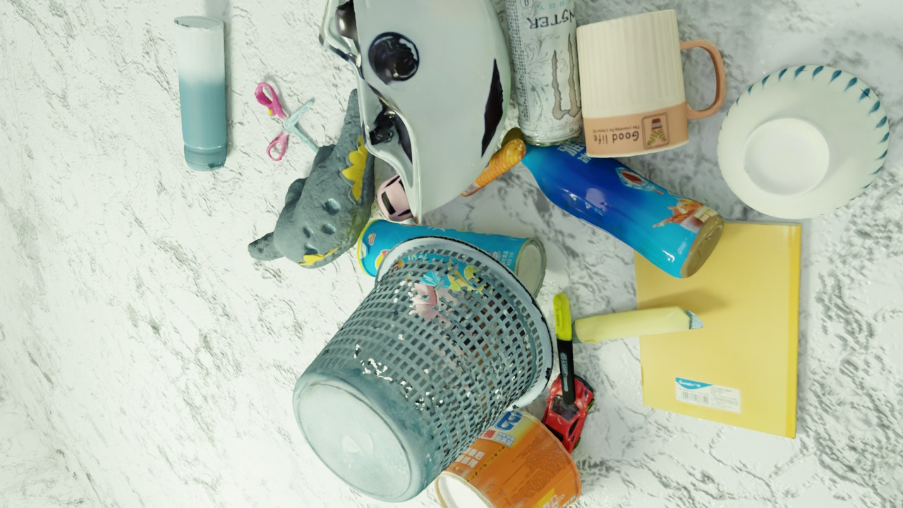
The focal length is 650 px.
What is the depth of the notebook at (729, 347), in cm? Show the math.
Edges: (727, 221), (727, 424)
Real size across the line of sight: about 18.9 cm
Size in the image = 424 - 221 = 203 px
Depth = focal length * real size / size in the image = 650 * 18.9 / 203 = 60.5 cm
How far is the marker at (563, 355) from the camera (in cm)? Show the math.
Edges: (561, 292), (570, 404)
Real size across the line of sight: about 12.2 cm
Size in the image = sqrt((570 - 561)^2 + (404 - 292)^2) = 112 px
Depth = focal length * real size / size in the image = 650 * 12.2 / 112 = 70.8 cm
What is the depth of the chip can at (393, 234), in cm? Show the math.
Edges: (356, 243), (545, 268)
Real size across the line of sight: about 21.4 cm
Size in the image = sqrt((545 - 356)^2 + (268 - 243)^2) = 191 px
Depth = focal length * real size / size in the image = 650 * 21.4 / 191 = 72.8 cm
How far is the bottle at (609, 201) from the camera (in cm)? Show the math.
Edges: (522, 157), (712, 252)
Real size across the line of sight: about 19.4 cm
Size in the image = sqrt((712 - 522)^2 + (252 - 157)^2) = 212 px
Depth = focal length * real size / size in the image = 650 * 19.4 / 212 = 59.5 cm
